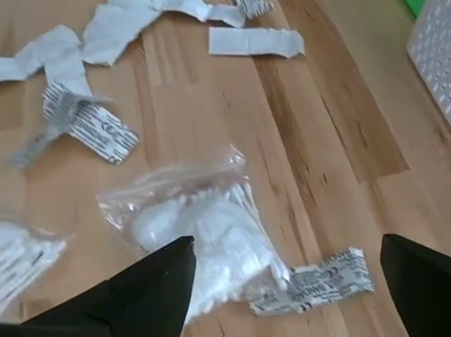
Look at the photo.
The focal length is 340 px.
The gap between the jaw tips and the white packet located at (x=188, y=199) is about one hundred twenty-seven millimetres.
